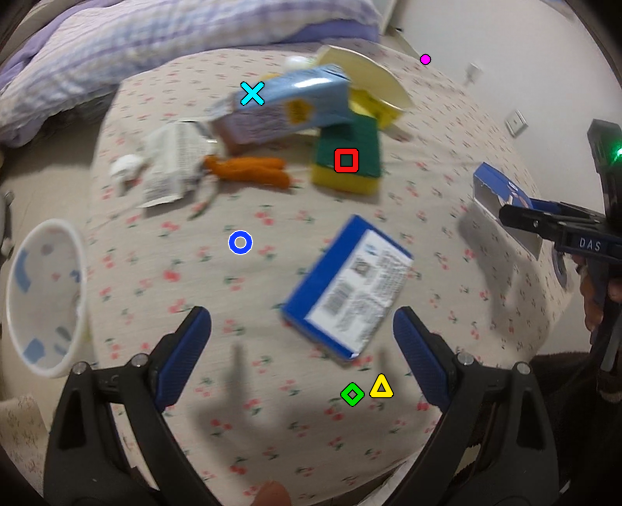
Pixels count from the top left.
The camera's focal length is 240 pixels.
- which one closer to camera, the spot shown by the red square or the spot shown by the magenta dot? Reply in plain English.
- It looks like the spot shown by the red square is nearer.
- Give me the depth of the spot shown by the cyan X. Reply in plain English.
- Roughly 0.162 metres from the viewpoint.
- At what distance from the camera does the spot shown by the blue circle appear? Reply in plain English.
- That's 0.179 metres.
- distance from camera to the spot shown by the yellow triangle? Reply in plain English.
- 0.150 metres from the camera.
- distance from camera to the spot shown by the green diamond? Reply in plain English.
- Roughly 0.145 metres.
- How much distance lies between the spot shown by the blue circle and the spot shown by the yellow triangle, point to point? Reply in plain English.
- Roughly 0.153 metres in a straight line.
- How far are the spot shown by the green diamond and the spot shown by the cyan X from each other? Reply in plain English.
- That's roughly 0.242 metres.
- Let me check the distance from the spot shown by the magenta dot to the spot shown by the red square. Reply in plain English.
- Around 1.602 metres.
